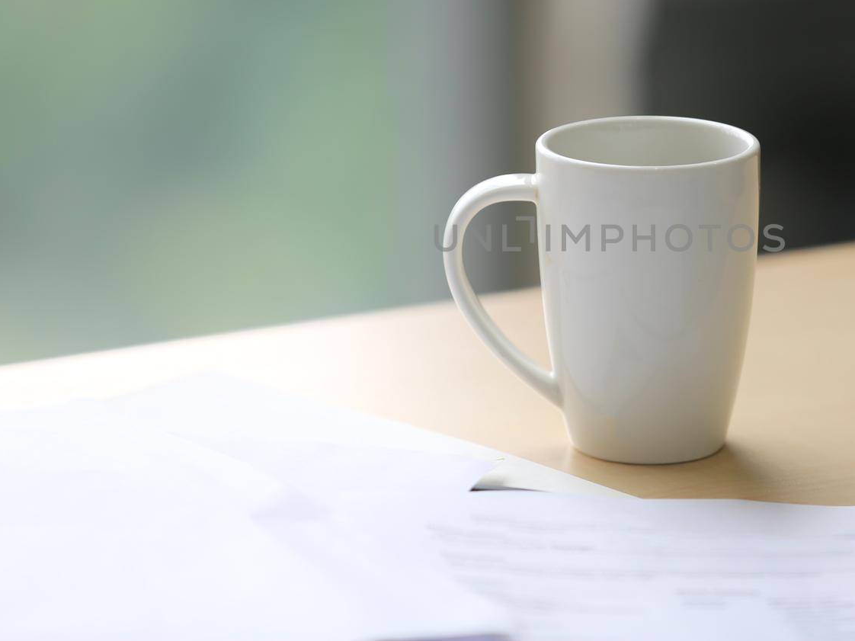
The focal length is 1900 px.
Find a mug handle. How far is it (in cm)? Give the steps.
Pixel: (466, 291)
Edges: (474, 187), (557, 406)
Size in the image = sqrt((557 - 474)^2 + (406 - 187)^2) = 234 px
Real size ≈ 8.8 cm
Depth = focal length * real size / size in the image = 1900 * 8.8 / 234 = 71.5 cm
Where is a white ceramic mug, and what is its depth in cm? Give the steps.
Pixel: (634, 279)
Edges: (629, 118), (638, 462)
Size in the image = sqrt((638 - 629)^2 + (462 - 118)^2) = 344 px
Real size ≈ 12.4 cm
Depth = focal length * real size / size in the image = 1900 * 12.4 / 344 = 68.5 cm
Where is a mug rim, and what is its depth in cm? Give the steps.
Pixel: (649, 118)
Edges: (535, 142), (757, 142)
Size in the image = 757 - 535 = 222 px
Real size ≈ 8.1 cm
Depth = focal length * real size / size in the image = 1900 * 8.1 / 222 = 69.3 cm
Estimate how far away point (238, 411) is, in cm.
72.4
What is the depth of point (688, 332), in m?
0.681
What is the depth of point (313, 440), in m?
0.697
